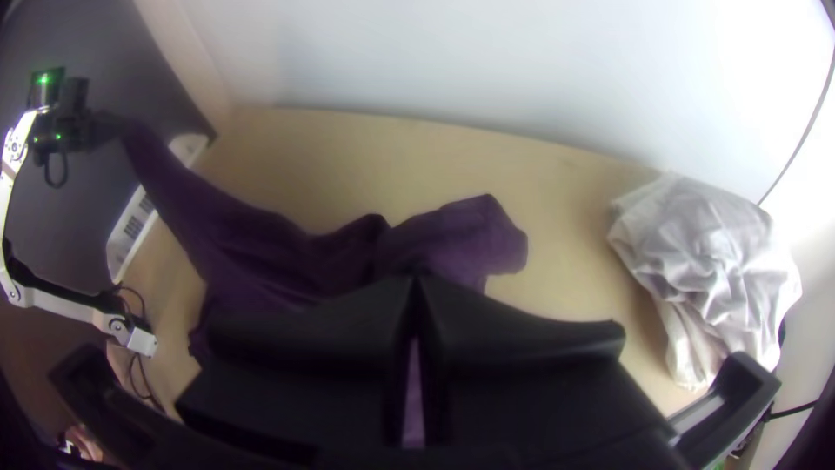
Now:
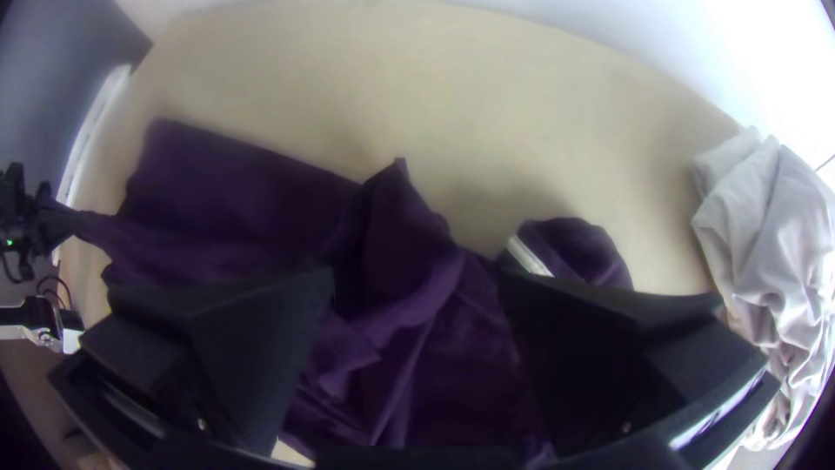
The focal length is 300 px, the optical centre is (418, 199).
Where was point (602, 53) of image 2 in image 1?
[553, 149]
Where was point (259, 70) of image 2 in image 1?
[343, 165]
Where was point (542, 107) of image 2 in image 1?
[511, 188]
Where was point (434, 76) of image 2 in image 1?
[452, 175]
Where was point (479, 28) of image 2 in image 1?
[478, 143]
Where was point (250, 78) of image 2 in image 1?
[337, 169]
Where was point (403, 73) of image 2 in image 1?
[435, 173]
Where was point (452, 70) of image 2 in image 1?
[462, 171]
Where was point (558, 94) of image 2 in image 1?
[522, 180]
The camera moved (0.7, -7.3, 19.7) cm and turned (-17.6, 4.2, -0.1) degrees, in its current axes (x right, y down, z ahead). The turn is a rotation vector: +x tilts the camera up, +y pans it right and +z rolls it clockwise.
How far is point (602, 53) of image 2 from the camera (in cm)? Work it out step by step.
In image 1: (553, 149)
Lens distortion: too large to triangulate
Estimated depth ~ 23.6 cm
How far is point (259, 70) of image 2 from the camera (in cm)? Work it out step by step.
In image 1: (343, 165)
Lens distortion: too large to triangulate
Estimated depth ~ 28.6 cm
